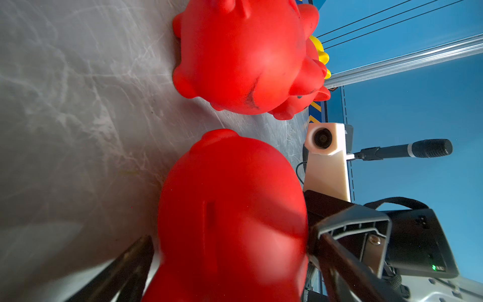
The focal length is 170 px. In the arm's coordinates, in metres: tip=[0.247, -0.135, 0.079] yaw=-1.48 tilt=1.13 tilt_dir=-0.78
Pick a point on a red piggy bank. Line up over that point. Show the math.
Red piggy bank: pixel (232, 218)
Where the gripper would land: (160, 225)
Error right in the picture ≈ -0.017 m (measured in the arm's xy plane; from this camera angle, the point appears right of the landing spot)
Error up in the picture ≈ 0.018 m
Picture right, in the arm's axes = (cos(yaw), sin(yaw)) = (cos(-1.48), sin(-1.48)) = (0.091, -0.996)
Picture up, in the arm's axes = (-sin(yaw), cos(yaw)) = (0.996, 0.091)
Move = error right × picture right + error up × picture up = -0.017 × (0.091, -0.996) + 0.018 × (0.996, 0.091) = (0.016, 0.019) m
New position = tip + move = (0.247, -0.135) + (0.016, 0.019) = (0.263, -0.116) m
Distance to move = √(0.016² + 0.019²) = 0.025 m
Lined up before moving (within 0.02 m)? 0.025 ≥ 0.02, so no
